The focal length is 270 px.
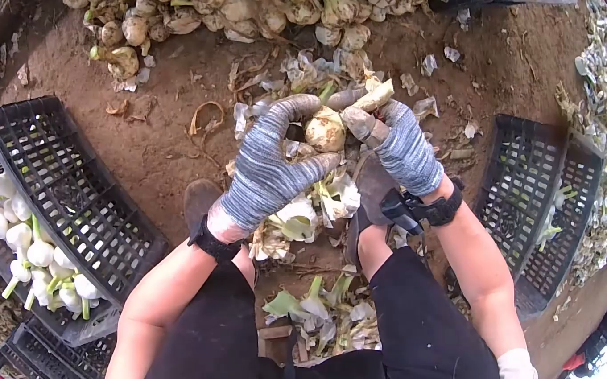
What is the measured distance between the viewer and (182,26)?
34.9 cm

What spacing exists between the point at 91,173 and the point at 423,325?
620mm

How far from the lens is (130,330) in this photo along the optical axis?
246 mm

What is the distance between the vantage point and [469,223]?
0.925ft

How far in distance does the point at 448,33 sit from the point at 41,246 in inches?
36.05

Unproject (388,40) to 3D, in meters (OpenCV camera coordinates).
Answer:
(0.169, -0.274, 0.442)

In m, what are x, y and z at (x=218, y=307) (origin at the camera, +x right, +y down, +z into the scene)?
(-0.102, 0.150, 0.309)

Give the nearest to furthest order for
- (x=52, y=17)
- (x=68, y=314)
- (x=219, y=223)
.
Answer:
(x=219, y=223) → (x=52, y=17) → (x=68, y=314)

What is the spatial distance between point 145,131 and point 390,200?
1.445ft

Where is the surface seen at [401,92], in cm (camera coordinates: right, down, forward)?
(19.3, -18.2, 48.2)

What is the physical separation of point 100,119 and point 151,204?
21.1cm

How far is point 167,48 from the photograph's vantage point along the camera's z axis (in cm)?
40.4

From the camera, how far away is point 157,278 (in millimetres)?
271

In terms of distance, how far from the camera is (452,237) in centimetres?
29.8

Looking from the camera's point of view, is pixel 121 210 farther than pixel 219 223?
Yes

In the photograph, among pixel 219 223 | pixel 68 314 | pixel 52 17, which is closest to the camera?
pixel 219 223

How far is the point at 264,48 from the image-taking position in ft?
1.40

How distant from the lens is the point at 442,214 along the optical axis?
28.0 centimetres

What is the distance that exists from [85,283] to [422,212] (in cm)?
56.9

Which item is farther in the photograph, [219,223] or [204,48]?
[204,48]

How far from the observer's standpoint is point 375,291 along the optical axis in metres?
0.40

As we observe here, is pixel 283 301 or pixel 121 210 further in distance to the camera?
pixel 283 301

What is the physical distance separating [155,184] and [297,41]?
0.39 m
